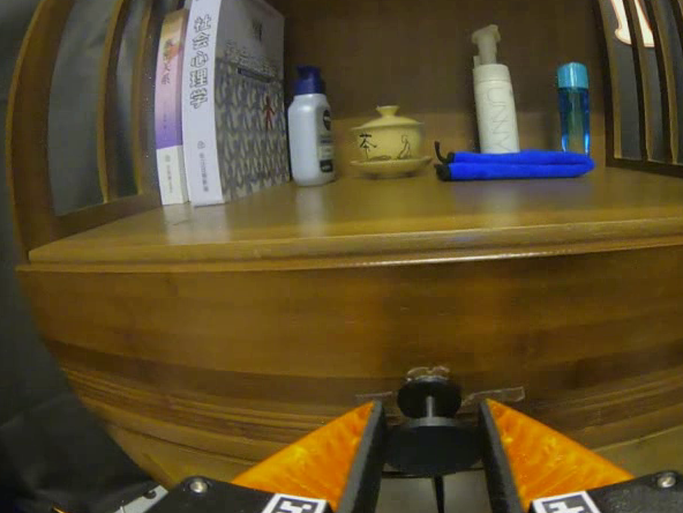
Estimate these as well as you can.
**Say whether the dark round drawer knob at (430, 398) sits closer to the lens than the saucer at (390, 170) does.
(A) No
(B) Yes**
(B) Yes

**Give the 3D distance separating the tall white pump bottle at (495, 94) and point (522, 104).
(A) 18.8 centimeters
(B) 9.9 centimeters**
(B) 9.9 centimeters

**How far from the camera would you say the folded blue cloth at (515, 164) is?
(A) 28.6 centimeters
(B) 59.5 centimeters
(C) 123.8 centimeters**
(A) 28.6 centimeters

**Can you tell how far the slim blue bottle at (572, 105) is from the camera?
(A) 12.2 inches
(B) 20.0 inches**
(A) 12.2 inches

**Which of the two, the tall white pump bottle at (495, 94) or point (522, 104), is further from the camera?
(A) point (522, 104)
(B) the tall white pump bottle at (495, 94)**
(A) point (522, 104)

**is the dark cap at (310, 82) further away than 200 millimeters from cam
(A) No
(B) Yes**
(B) Yes

